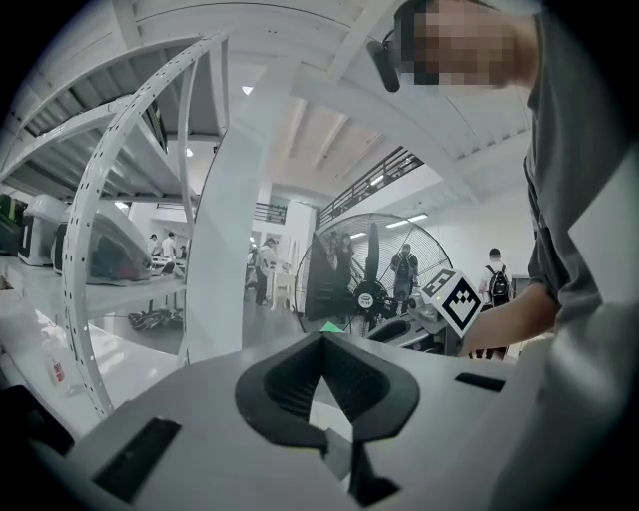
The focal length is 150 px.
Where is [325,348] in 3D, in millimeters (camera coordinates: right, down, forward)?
(5, 66, 97)

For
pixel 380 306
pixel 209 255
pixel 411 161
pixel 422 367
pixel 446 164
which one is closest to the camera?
pixel 422 367

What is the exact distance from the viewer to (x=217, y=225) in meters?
0.546

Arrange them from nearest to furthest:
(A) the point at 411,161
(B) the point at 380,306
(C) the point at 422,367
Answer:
1. (C) the point at 422,367
2. (B) the point at 380,306
3. (A) the point at 411,161

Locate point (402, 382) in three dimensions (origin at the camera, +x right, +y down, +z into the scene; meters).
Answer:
(0.035, 0.053, 0.047)

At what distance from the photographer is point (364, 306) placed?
60.8cm

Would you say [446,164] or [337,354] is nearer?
[337,354]

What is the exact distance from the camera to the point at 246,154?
59.7 centimetres

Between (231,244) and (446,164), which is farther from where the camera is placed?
(446,164)

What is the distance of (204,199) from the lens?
0.523m

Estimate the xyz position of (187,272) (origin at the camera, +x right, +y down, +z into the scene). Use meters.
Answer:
(-0.535, 0.069, 0.493)

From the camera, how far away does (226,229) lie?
562mm

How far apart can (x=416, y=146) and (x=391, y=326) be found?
2.120 metres

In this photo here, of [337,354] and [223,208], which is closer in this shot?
[337,354]

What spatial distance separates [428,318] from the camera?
16.9 cm

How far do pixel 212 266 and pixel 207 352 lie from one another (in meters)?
0.375

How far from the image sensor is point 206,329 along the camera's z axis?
49.9 centimetres

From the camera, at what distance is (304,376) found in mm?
81

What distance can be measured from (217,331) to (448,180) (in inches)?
120.58

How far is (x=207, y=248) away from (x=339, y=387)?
2.155 ft

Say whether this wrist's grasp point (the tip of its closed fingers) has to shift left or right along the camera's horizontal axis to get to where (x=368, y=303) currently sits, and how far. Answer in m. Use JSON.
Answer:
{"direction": "right", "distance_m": 0.201}

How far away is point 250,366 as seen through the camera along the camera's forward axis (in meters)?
0.061

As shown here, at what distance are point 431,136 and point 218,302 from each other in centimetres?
252.5

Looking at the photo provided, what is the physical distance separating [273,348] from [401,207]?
3.876 metres

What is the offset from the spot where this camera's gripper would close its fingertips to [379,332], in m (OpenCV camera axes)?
(0.094, 0.077, 0.119)

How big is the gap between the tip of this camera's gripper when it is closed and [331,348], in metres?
0.020

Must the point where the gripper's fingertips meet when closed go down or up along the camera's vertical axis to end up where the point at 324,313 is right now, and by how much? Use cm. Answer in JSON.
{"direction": "down", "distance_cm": 24.2}
